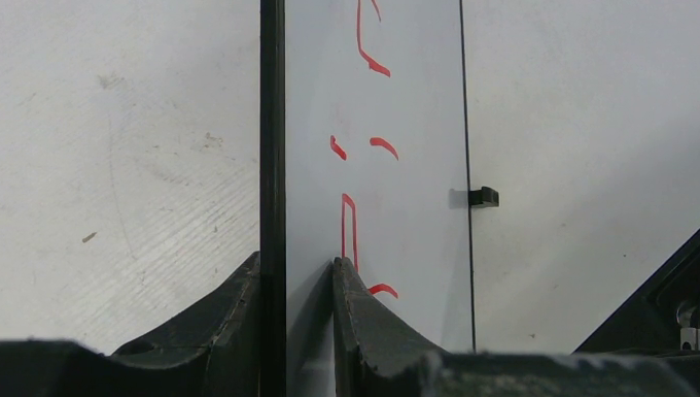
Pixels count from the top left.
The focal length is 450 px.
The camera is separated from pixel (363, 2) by 198mm.
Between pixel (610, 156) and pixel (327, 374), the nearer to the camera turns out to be pixel (327, 374).
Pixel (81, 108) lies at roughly 349mm from the camera.
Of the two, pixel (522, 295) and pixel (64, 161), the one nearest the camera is pixel (64, 161).
